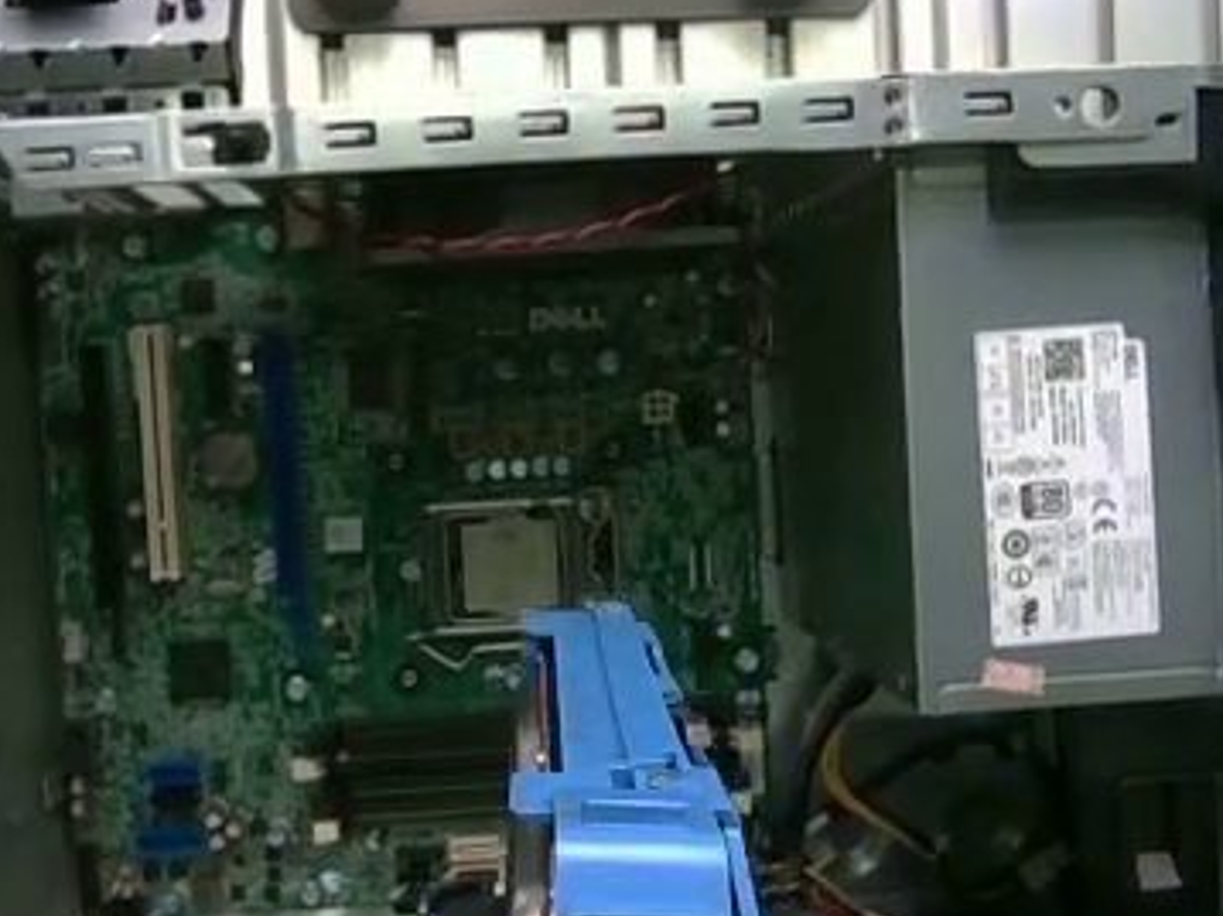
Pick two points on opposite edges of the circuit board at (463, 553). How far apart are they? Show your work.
True size ≈ 24.3 cm
Opposite edges: (57, 576), (760, 537)
Apparent size = √((760 - 57)² + (576 - 537)²) = 704 px
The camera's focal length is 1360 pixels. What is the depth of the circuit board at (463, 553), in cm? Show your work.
Depth = focal length · true size / apparent size = 1360 · 24.3 / 704 = 46.9 cm
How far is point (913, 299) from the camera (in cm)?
32.8
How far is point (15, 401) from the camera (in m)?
0.424
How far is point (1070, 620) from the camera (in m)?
0.332
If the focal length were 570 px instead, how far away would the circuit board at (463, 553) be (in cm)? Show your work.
Depth = focal length · true size / apparent size = 570 · 24.3 / 704 = 19.7 cm
